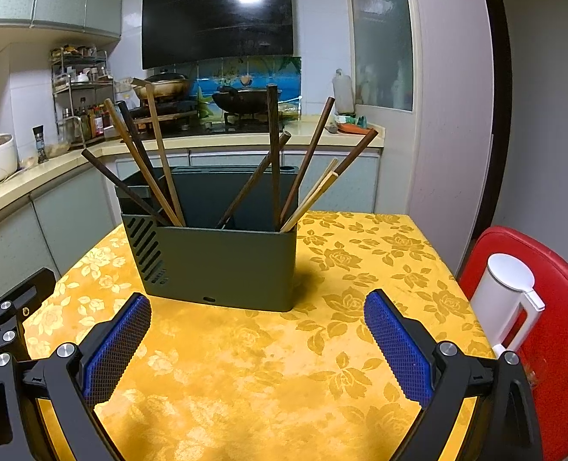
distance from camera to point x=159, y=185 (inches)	10
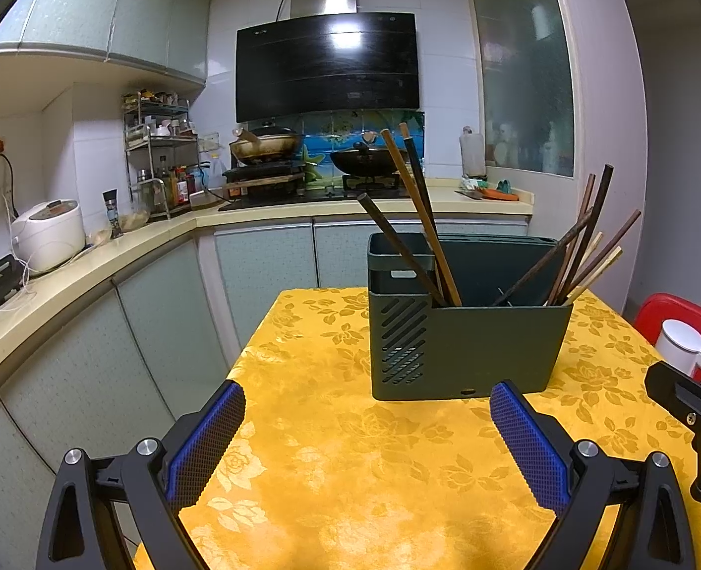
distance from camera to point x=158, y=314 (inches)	31
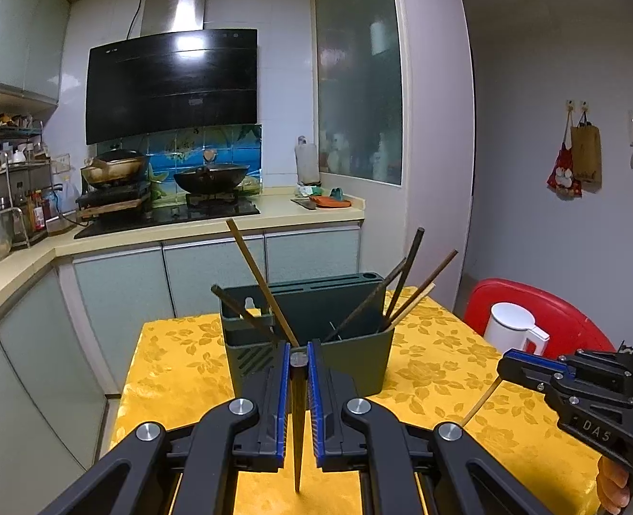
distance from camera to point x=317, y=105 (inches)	58
